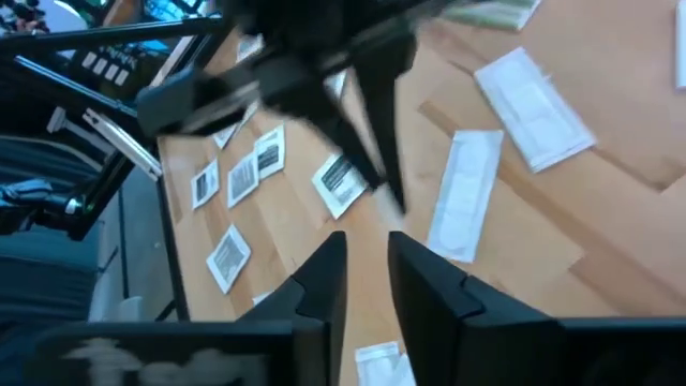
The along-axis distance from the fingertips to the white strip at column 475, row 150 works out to 5 inches.
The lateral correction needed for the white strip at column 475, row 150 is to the right.
